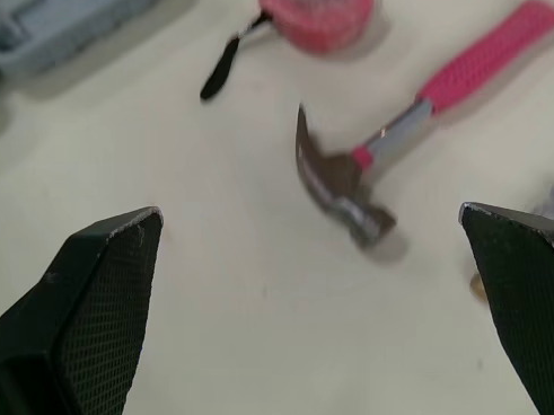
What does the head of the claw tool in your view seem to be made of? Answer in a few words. Shiny metal, probably steel
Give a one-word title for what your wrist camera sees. Tools
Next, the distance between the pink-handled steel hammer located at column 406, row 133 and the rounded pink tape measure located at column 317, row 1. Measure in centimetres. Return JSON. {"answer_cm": 9.6}
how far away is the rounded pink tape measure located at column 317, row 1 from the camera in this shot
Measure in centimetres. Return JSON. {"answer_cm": 24.8}
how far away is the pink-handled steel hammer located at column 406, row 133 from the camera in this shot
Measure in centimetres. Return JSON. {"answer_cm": 21.9}
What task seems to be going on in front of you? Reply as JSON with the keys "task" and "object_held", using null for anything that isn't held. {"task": "reaching toward tools on a pale surface, perhaps to pick one up", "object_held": null}
